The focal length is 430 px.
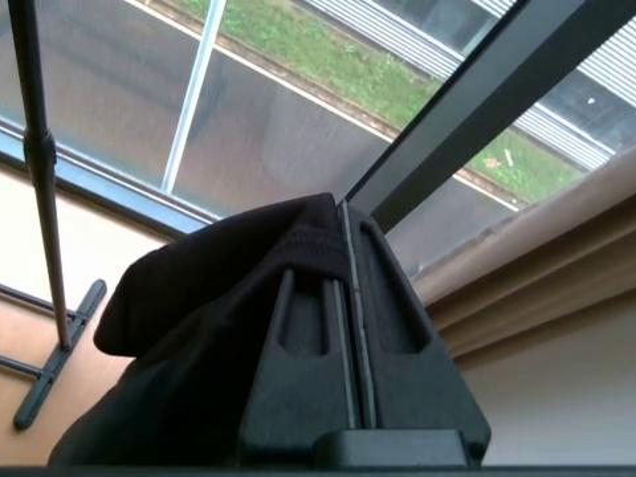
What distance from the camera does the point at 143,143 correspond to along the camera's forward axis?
1073 mm

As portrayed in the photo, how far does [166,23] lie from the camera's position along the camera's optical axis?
83.0 cm

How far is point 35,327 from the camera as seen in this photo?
816mm

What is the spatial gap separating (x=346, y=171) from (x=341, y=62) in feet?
0.940

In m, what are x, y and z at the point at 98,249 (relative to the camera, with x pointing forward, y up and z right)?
(0.938, -0.025, -0.490)

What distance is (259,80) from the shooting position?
89.1cm

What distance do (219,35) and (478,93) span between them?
499mm

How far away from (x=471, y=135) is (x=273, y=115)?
17.06 inches

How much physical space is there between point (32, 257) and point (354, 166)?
2.396ft

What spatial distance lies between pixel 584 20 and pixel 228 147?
757mm

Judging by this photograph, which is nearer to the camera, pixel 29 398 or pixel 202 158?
pixel 29 398

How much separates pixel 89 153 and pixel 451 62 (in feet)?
2.886

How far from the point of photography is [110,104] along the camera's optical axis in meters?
1.008

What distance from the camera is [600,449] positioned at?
0.802m

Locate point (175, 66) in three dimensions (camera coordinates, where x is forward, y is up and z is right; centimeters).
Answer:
(90.2, 36.6, -30.4)

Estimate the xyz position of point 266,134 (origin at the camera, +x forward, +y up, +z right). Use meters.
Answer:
(1.006, 0.244, -0.121)

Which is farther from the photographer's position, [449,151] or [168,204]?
[168,204]

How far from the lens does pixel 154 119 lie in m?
1.028

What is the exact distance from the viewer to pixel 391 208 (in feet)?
3.068

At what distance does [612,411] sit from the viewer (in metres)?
0.812

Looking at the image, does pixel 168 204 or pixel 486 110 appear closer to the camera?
pixel 486 110
